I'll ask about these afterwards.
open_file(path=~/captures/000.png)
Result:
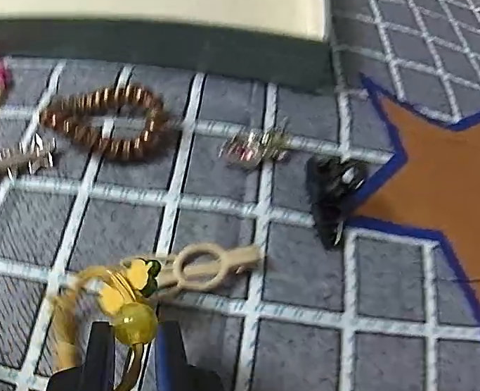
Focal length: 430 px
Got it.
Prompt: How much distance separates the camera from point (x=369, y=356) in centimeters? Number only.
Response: 16

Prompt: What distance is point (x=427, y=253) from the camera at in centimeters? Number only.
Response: 19

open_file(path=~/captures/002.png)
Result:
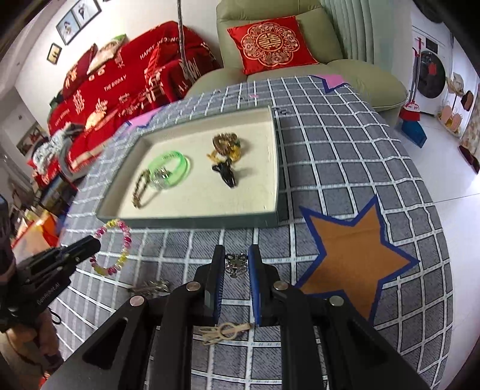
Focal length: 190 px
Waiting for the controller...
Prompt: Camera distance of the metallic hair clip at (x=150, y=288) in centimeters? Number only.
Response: 19

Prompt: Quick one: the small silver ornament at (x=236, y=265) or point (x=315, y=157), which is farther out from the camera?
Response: point (x=315, y=157)

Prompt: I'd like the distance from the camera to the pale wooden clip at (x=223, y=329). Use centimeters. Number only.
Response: 15

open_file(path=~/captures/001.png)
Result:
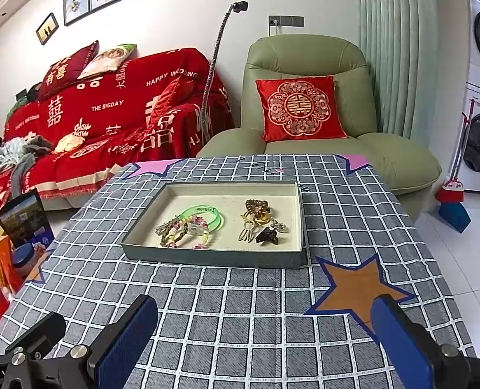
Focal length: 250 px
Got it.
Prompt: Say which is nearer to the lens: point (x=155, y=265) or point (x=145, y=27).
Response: point (x=155, y=265)

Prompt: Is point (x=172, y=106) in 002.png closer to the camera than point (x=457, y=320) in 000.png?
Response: no

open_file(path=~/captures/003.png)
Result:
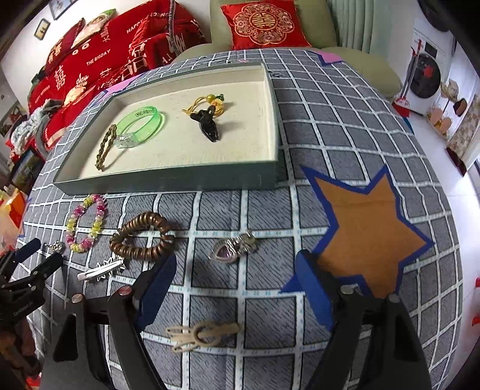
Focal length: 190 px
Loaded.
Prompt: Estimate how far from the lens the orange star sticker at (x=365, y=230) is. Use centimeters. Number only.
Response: 12

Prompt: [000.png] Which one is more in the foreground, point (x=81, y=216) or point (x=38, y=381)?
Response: point (x=38, y=381)

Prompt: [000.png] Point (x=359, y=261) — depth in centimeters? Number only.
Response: 18

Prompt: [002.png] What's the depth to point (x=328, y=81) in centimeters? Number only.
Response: 36

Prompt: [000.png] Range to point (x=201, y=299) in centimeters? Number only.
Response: 16

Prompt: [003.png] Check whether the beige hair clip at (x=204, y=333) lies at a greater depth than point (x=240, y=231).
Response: no

